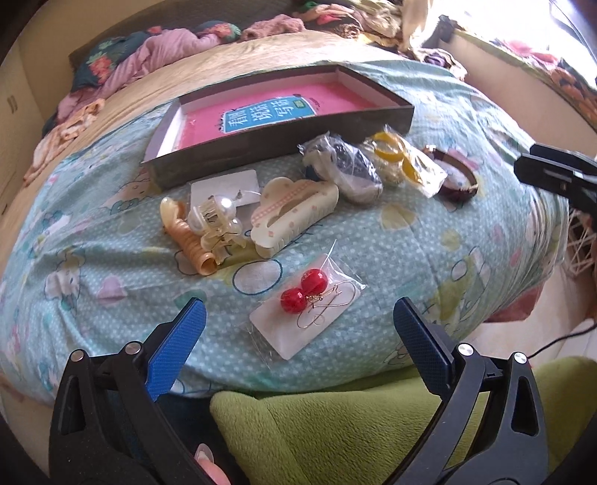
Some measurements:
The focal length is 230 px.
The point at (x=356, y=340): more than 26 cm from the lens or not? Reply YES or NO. NO
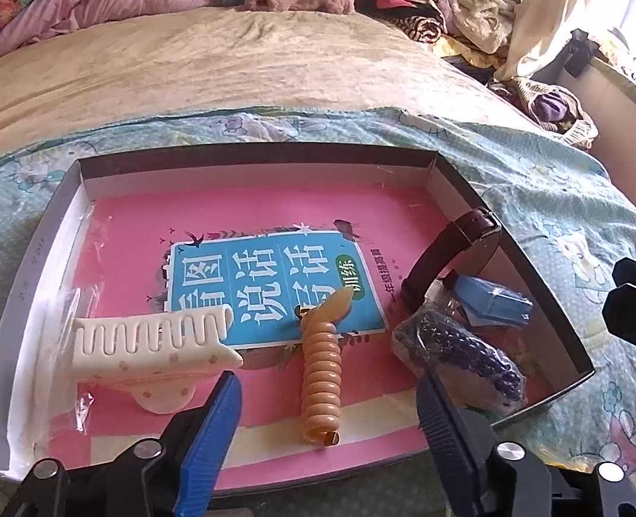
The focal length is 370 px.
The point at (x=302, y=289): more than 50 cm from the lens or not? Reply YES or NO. NO
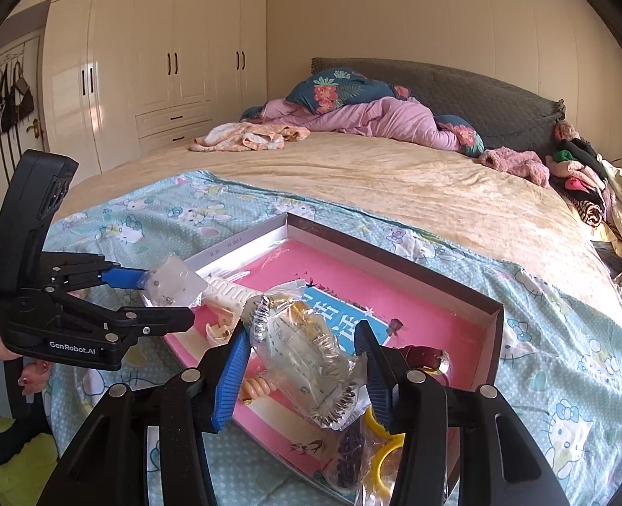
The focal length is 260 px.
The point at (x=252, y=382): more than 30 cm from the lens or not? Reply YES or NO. NO
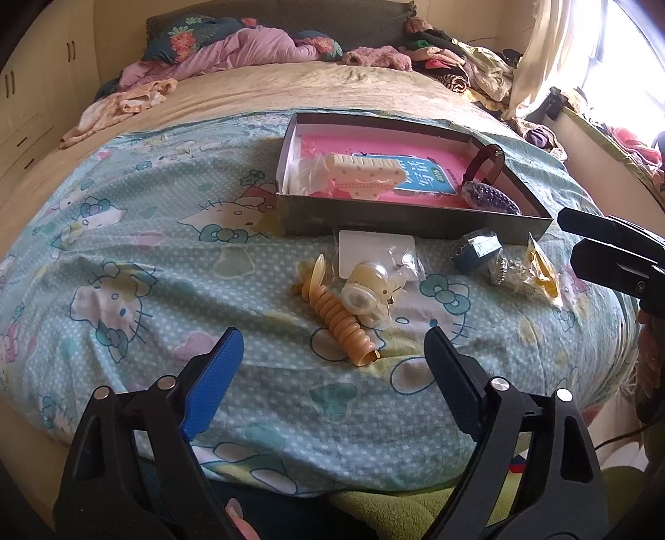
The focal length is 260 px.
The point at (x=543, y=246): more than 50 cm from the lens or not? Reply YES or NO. NO
